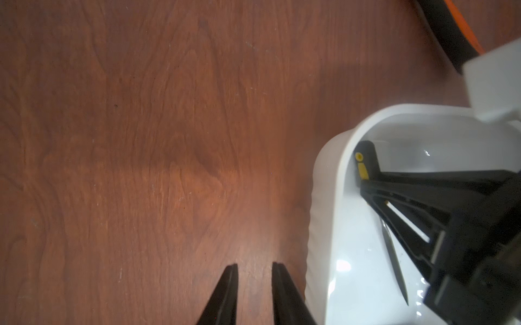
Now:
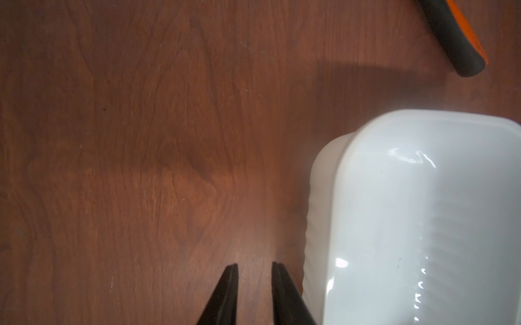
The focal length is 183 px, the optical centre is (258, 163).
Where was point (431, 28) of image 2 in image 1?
[430, 28]
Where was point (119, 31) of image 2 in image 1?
[131, 32]
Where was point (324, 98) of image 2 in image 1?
[326, 95]
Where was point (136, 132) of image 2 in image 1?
[146, 127]
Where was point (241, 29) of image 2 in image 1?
[247, 29]
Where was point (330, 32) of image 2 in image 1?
[332, 32]
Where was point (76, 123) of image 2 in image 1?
[89, 118]
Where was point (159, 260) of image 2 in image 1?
[166, 252]
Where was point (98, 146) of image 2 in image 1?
[109, 140]
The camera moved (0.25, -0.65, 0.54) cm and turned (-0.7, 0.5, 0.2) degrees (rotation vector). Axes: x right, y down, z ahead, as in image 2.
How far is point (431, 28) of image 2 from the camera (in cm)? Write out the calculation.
Same point in image 1: (430, 28)
Lens distortion: small, but non-square pixels can throw off triangulation
Estimated depth ~ 18.1 cm
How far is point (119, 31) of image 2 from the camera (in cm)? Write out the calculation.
Same point in image 1: (131, 32)
Lens distortion: small, but non-square pixels can throw off triangulation
Estimated depth ~ 14.7 cm
